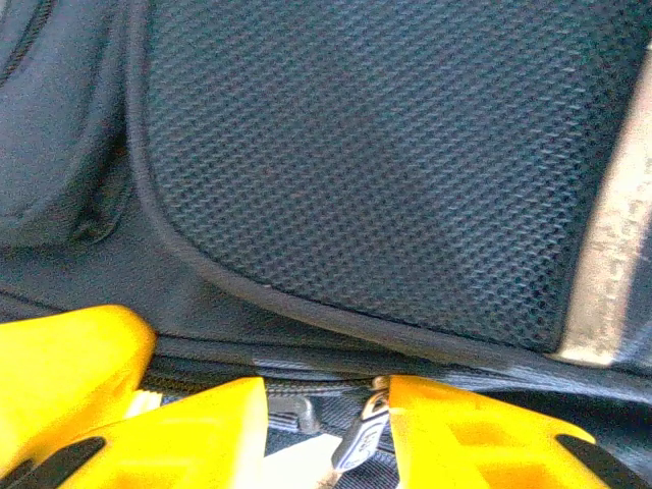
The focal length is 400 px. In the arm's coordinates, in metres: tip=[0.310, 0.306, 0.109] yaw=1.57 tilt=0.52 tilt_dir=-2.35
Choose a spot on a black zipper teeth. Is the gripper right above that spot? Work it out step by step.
Black zipper teeth: at (37, 20)
Spot straight below the gripper: (332, 395)
Error right in the picture ~ -0.071 m
Error up in the picture ~ 0.092 m
Picture right, in the arm's axes = (cos(yaw), sin(yaw)) = (cos(1.57), sin(1.57)) = (0.001, 1.000)
Picture up, in the arm's axes = (-sin(yaw), cos(yaw)) = (-1.000, 0.001)
Move = error right * picture right + error up * picture up = -0.071 * (0.001, 1.000) + 0.092 * (-1.000, 0.001) = (-0.092, -0.071) m
Goal = tip + move = (0.310, 0.306) + (-0.092, -0.071) = (0.218, 0.235) m
Length of the move = sqrt((-0.092)**2 + (-0.071)**2) = 0.116 m
Lined up (within 0.02 m)? 0.116 >= 0.02, so no
